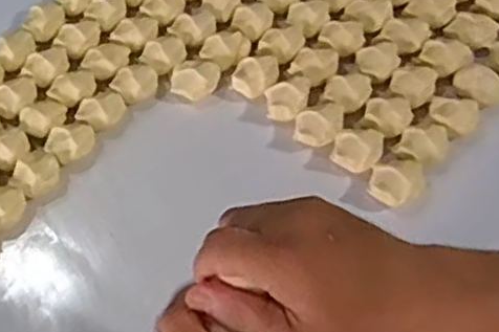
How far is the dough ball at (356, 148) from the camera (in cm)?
66.5
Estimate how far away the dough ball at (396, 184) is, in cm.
64.9
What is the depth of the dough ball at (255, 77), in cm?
71.5
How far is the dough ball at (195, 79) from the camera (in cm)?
72.2
